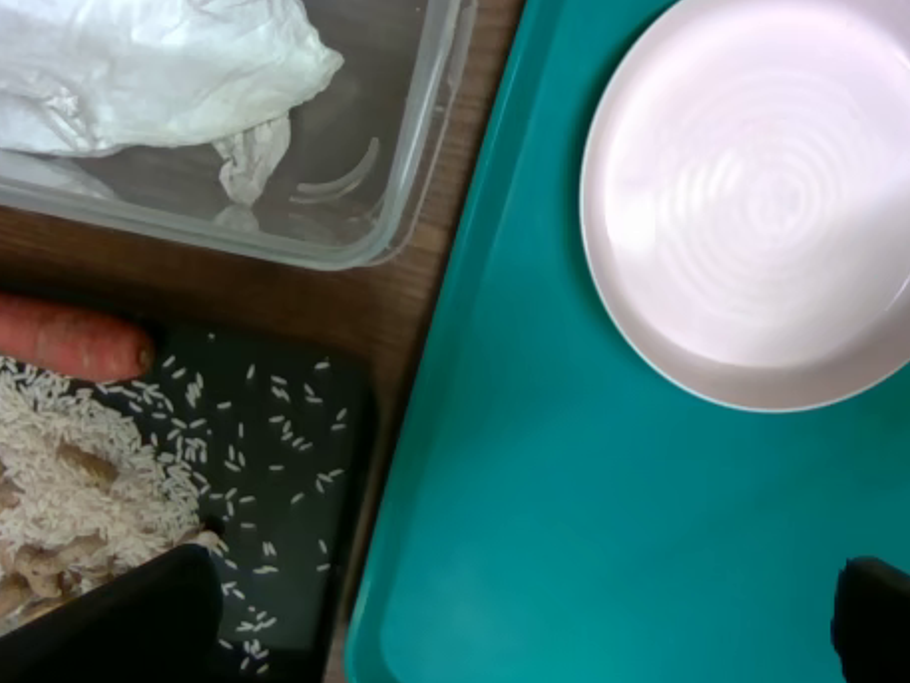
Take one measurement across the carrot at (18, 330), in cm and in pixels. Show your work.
Real span ≈ 2.3 cm
Edges: (12, 357), (25, 299)
Span in pixels = sqrt((25 - 12)^2 + (357 - 299)^2) = 59 px
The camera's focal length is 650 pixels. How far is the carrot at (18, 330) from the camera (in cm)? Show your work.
Distance = focal length * real span / span in pixels = 650 * 2.3 / 59 = 25.3 cm
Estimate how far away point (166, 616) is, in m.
0.082
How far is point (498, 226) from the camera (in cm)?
28.0
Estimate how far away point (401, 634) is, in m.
0.315
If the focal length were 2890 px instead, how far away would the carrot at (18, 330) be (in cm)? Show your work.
Distance = focal length * real span / span in pixels = 2890 * 2.3 / 59 = 112.7 cm
